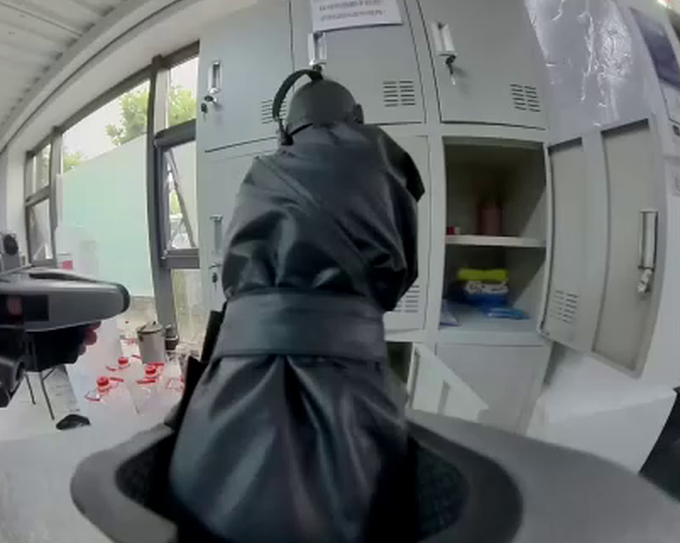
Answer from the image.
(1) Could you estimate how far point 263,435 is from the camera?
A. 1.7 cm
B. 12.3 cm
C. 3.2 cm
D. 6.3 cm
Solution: D
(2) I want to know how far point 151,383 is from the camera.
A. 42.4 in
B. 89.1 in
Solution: A
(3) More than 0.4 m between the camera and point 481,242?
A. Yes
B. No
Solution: A
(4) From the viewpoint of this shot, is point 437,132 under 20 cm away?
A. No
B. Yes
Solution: A
